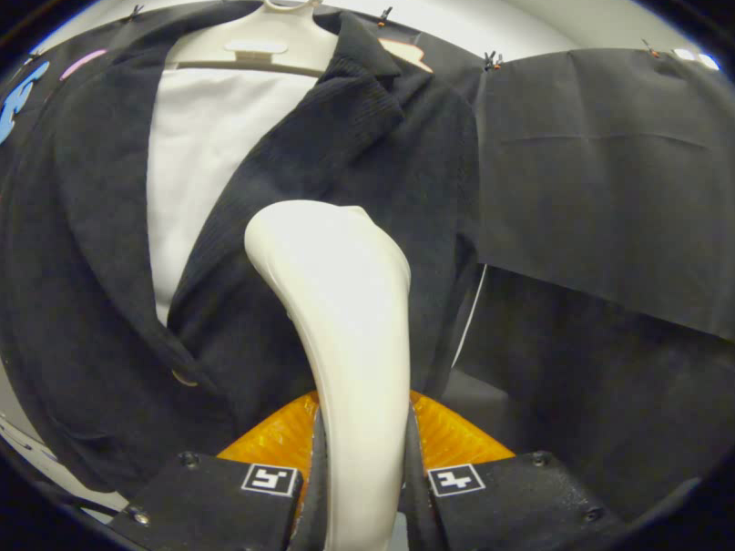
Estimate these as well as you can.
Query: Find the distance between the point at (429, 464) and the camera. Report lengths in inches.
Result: 2.9 inches
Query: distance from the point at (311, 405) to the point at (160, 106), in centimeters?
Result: 20.7 centimeters
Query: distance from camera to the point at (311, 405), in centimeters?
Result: 11.4 centimeters
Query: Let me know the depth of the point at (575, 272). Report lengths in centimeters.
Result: 46.4 centimeters
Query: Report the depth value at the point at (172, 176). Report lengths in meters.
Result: 0.122 meters
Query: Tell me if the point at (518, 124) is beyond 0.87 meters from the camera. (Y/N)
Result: N
